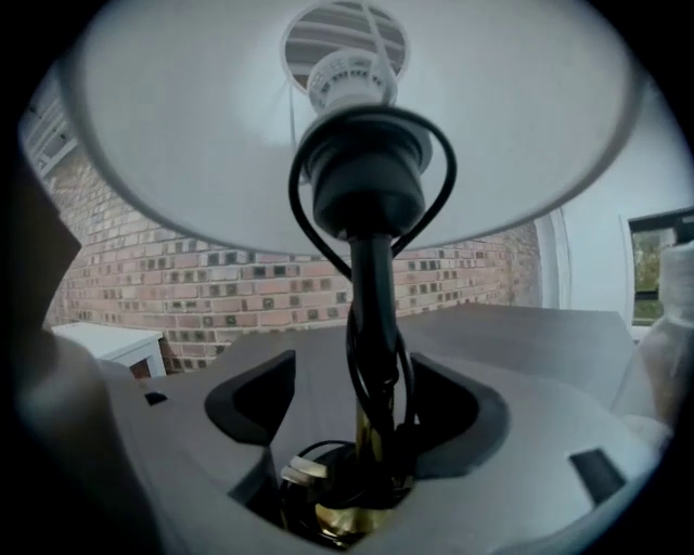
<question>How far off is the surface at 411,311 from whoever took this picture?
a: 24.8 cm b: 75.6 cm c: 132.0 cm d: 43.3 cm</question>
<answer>b</answer>
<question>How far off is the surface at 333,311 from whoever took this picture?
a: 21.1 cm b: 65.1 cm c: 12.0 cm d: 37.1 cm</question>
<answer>b</answer>
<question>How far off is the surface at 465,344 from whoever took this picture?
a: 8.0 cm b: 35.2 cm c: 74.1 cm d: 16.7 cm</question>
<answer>b</answer>
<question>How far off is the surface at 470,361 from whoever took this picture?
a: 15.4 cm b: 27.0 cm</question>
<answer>b</answer>
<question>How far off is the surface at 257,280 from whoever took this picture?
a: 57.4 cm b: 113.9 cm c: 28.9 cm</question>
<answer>a</answer>
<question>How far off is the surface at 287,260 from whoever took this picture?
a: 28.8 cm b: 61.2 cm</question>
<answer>b</answer>
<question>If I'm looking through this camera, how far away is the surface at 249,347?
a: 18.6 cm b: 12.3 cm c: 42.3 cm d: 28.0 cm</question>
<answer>c</answer>
